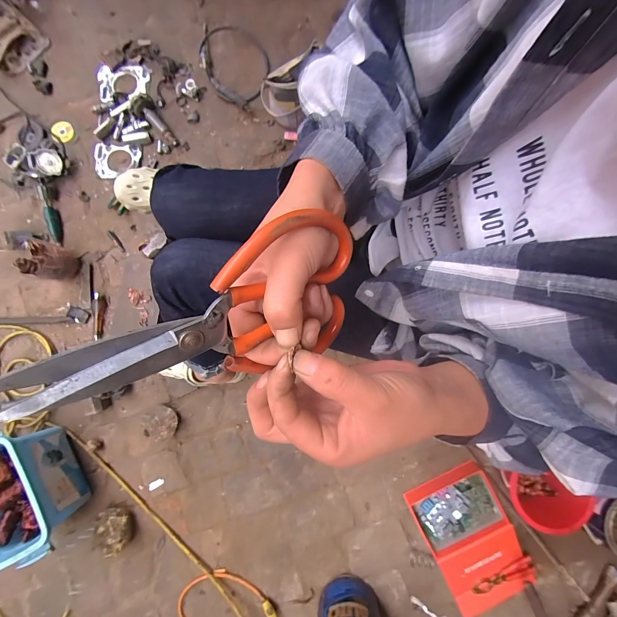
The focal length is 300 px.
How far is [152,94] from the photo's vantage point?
0.787 metres

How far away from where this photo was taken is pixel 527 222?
0.193 m

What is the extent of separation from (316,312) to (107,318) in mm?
818

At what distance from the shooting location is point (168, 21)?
0.785 m

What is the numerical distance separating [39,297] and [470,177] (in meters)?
1.007

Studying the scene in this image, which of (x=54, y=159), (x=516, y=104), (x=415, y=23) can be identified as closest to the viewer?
(x=516, y=104)

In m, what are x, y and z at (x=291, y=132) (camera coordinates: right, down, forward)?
(-0.047, -0.479, 0.805)

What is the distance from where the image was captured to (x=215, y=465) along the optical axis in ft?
2.555

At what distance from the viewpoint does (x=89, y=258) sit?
79.3 centimetres

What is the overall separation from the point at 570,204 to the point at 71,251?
992 millimetres

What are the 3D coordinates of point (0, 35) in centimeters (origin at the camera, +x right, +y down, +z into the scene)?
(-76.1, -67.7, 73.1)

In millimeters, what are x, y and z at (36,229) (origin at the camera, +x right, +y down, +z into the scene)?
(-730, -211, 793)

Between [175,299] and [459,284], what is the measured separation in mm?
334

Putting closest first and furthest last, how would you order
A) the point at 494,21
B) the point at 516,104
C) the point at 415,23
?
the point at 516,104 < the point at 494,21 < the point at 415,23

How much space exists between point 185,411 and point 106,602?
0.494m

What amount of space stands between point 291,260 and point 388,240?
28.5cm

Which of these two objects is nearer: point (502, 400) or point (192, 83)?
point (502, 400)

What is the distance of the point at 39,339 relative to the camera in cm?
77.8

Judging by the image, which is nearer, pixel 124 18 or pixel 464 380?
pixel 464 380

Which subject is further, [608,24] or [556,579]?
[556,579]

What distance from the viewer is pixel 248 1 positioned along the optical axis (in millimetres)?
813

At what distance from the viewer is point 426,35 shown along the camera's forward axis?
22.3cm

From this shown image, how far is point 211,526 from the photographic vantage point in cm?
76.9
